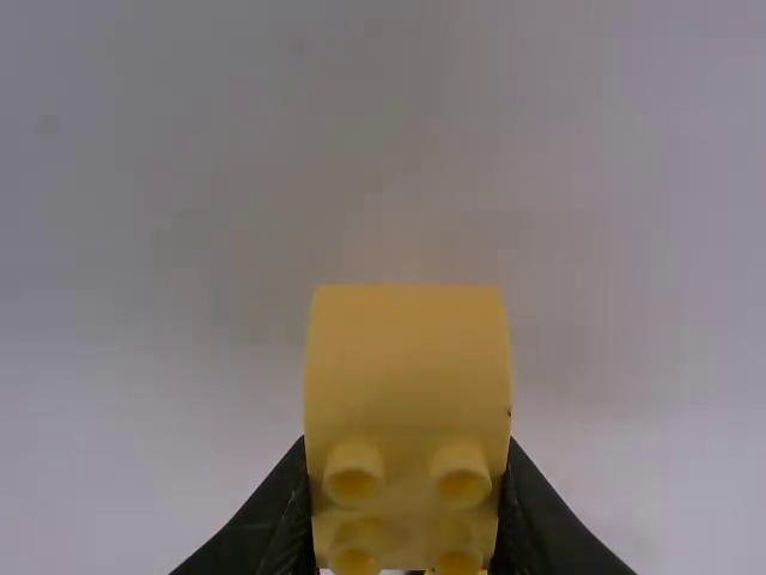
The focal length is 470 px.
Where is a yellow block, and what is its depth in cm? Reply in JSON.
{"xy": [408, 386], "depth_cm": 7.6}
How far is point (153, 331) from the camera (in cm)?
11.1
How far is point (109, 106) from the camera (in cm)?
9.0
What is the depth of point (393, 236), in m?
0.106
